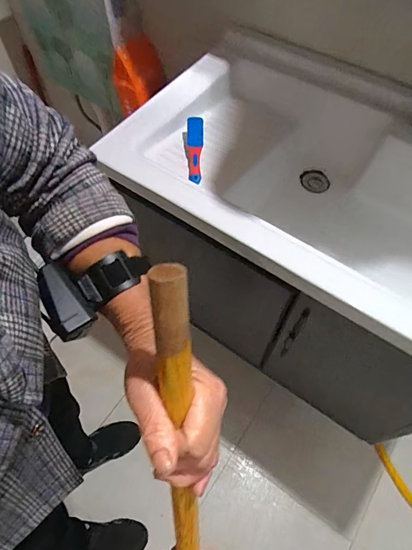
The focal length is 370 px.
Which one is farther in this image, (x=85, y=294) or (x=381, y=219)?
(x=381, y=219)

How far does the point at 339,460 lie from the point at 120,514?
0.611 m

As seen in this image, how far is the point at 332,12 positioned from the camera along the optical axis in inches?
33.76

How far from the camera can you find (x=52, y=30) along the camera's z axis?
3.622 ft

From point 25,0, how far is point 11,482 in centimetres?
128.2

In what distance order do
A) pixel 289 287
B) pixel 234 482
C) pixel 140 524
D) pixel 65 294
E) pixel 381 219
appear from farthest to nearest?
1. pixel 234 482
2. pixel 140 524
3. pixel 381 219
4. pixel 289 287
5. pixel 65 294

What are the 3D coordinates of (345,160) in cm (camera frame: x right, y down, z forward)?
(31.1, -25.6, 86.3)

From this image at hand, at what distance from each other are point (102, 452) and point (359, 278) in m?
0.862

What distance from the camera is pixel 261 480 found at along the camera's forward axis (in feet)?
3.532

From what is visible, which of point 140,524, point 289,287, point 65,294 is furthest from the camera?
point 140,524

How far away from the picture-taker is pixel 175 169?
28.19 inches

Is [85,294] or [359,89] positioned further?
[359,89]

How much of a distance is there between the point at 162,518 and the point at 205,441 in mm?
929

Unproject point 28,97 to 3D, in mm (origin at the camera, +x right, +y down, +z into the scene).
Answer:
(-150, -148, 312)

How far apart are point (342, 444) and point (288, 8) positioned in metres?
1.117

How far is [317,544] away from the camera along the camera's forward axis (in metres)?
0.973

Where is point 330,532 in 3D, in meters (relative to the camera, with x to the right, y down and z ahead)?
(0.328, 0.681, 0.978)

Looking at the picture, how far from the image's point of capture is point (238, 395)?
44.30 inches

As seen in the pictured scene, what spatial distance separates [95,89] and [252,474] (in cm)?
127.1

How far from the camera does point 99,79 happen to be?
3.771 ft

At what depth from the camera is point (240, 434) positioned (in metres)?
1.121

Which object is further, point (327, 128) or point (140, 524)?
point (140, 524)

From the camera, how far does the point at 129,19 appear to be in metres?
1.089
